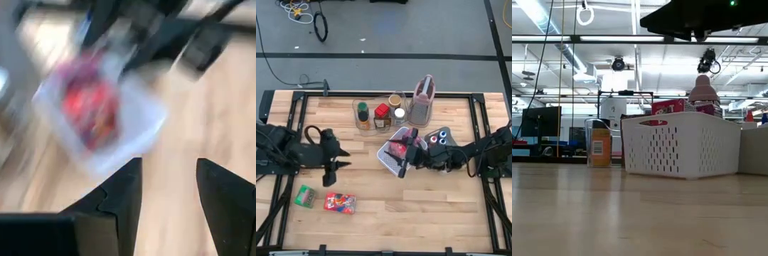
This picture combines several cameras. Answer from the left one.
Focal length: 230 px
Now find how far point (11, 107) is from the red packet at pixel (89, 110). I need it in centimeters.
14.7 cm
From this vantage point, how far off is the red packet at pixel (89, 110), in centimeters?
35.0 cm
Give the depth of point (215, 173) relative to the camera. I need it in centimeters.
8.3 cm
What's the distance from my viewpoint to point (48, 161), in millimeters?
424 mm
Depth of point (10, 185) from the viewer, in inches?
15.7 in
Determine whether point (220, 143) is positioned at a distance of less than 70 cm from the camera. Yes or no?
yes
